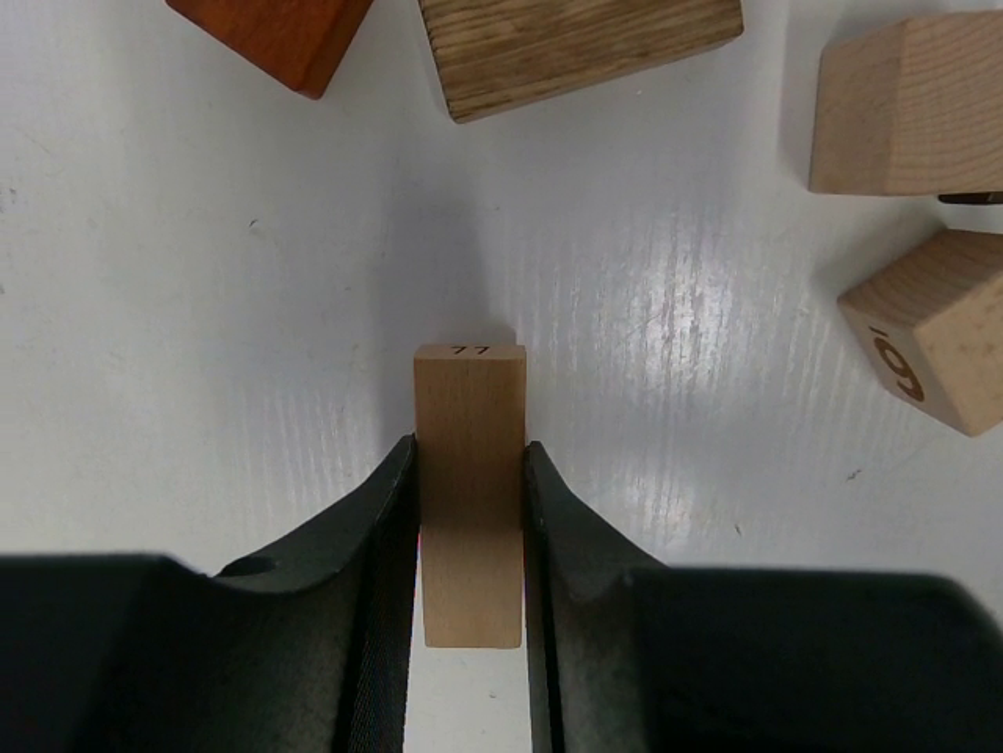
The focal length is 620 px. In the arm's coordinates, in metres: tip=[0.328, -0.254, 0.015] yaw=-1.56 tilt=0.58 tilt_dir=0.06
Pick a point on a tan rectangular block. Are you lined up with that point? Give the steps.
Tan rectangular block: at (470, 392)
Spot straight below the gripper: (474, 453)
Error right in the picture ≈ -0.001 m
Error up in the picture ≈ 0.019 m
Picture right, in the arm's axes = (cos(yaw), sin(yaw)) = (cos(-1.56), sin(-1.56)) = (0.011, -1.000)
Picture up, in the arm's axes = (-sin(yaw), cos(yaw)) = (1.000, 0.011)
Move = error right × picture right + error up × picture up = -0.001 × (0.011, -1.000) + 0.019 × (1.000, 0.011) = (0.019, 0.001) m
New position = tip + move = (0.328, -0.254) + (0.019, 0.001) = (0.347, -0.253) m
Length of the move = √(0.019² + 0.001²) = 0.019 m
Lined up (within 0.02 m)? 0.019 < 0.02, so yes
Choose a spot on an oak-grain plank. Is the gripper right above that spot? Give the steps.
Oak-grain plank: at (580, 47)
Spot straight below the gripper: (474, 453)
Error right in the picture ≈ 0.021 m
Error up in the picture ≈ 0.088 m
Picture right, in the arm's axes = (cos(yaw), sin(yaw)) = (cos(-1.56), sin(-1.56)) = (0.011, -1.000)
Picture up, in the arm's axes = (-sin(yaw), cos(yaw)) = (1.000, 0.011)
Move = error right × picture right + error up × picture up = 0.021 × (0.011, -1.000) + 0.088 × (1.000, 0.011) = (0.088, -0.020) m
New position = tip + move = (0.328, -0.254) + (0.088, -0.020) = (0.416, -0.274) m
Length of the move = √(0.088² + (-0.020)²) = 0.090 m
Lined up (within 0.02 m)? 0.090 ≥ 0.02, so no
